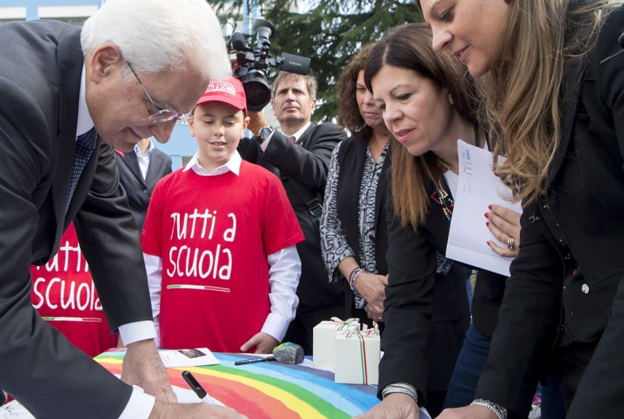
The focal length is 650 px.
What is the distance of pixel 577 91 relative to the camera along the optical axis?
3.73ft

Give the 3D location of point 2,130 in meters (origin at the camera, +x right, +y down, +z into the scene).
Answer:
(-0.56, -0.14, 1.19)

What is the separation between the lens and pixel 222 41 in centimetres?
159

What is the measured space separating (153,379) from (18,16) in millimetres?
20673

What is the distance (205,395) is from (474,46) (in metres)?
0.97

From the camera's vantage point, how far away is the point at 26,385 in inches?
45.8

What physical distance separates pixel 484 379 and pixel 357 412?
0.32m

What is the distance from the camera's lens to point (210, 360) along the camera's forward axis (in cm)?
203

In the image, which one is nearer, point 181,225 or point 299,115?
point 181,225

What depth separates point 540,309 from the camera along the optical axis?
141 cm

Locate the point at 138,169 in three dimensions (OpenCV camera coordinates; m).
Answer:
(-0.93, -0.21, 3.49)

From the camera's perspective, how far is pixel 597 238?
116cm

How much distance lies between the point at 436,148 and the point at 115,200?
95 centimetres

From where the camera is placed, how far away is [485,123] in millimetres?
1868

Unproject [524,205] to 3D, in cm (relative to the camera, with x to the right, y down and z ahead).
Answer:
(43, -1, 131)

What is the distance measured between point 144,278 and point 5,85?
0.82 metres

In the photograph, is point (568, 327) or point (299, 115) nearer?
point (568, 327)

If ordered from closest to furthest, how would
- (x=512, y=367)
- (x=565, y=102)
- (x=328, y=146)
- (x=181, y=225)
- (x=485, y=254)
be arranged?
(x=565, y=102), (x=512, y=367), (x=485, y=254), (x=181, y=225), (x=328, y=146)

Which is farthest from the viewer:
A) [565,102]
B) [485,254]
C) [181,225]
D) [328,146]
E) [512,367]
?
[328,146]

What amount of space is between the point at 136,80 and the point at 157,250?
148 centimetres

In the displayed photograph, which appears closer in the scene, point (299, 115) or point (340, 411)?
point (340, 411)

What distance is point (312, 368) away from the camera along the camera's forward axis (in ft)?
6.50

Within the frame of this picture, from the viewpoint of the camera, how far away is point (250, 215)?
273cm
